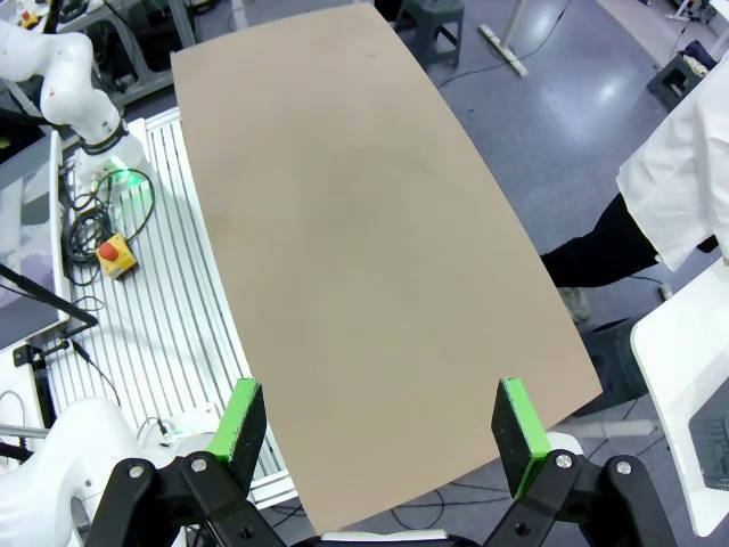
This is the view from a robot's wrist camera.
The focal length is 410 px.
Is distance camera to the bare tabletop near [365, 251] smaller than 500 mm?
No.

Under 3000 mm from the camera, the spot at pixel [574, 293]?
Yes.

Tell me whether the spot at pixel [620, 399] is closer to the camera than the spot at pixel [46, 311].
No.

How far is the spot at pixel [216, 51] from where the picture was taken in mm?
933

